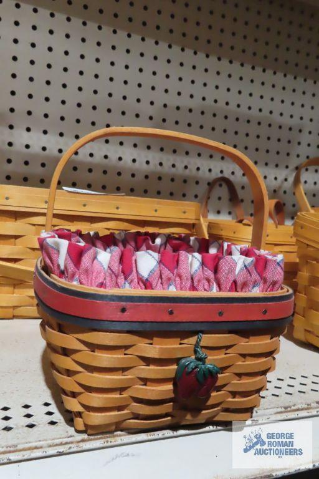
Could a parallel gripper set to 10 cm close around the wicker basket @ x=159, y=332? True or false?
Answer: False.
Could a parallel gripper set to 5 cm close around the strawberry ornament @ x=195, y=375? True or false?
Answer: True.
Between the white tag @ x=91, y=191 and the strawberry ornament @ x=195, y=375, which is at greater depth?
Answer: The white tag.
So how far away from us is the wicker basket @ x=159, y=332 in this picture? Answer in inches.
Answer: Roughly 18.1 in.
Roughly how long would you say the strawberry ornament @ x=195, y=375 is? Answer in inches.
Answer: Roughly 2.1 in.
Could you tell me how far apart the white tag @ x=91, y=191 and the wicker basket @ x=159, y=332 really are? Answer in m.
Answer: Roughly 0.232 m.
